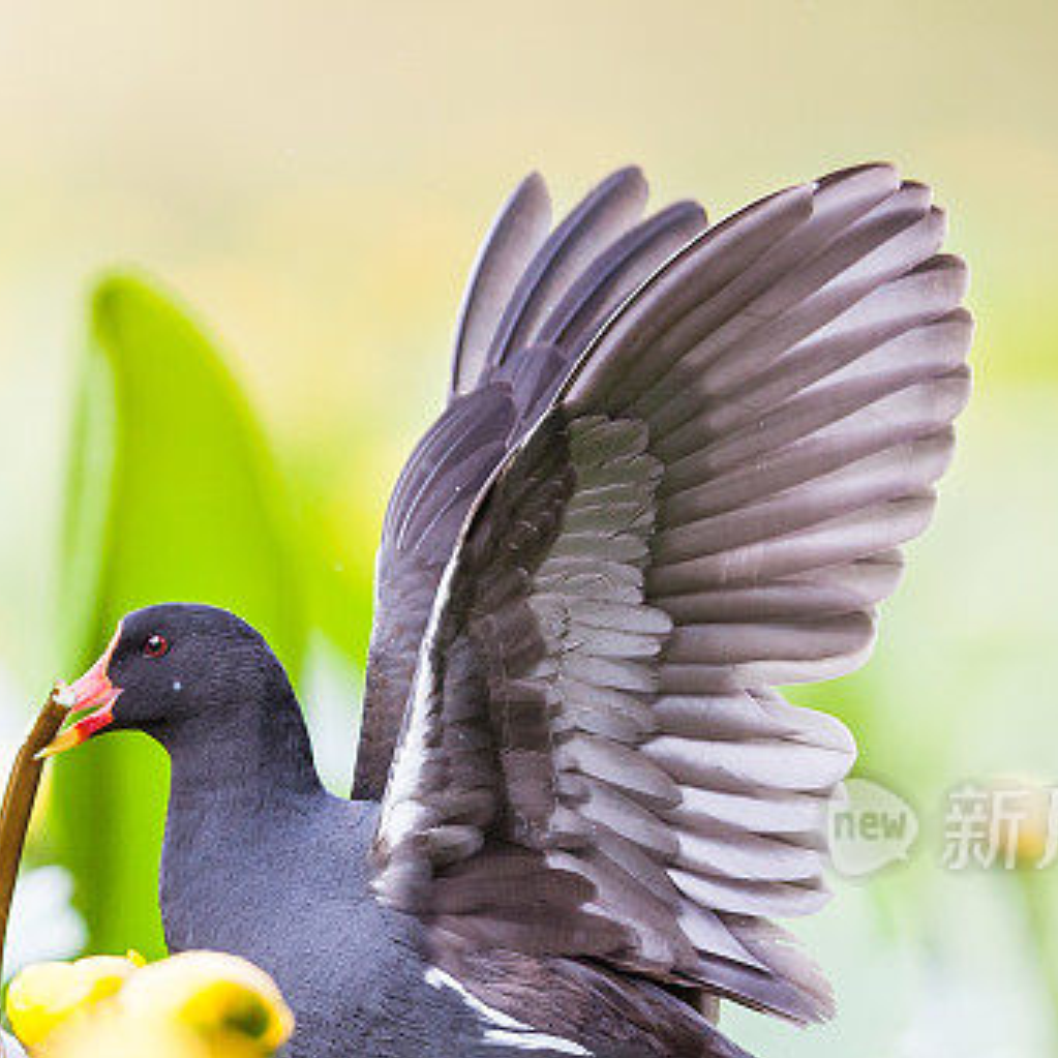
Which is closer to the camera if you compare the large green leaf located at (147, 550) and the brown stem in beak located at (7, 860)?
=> The brown stem in beak
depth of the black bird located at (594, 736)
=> 109.5cm
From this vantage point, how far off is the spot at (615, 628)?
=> 108.5cm
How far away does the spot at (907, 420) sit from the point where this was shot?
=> 104.6cm
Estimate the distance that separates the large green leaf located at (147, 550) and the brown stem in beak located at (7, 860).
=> 25.9cm
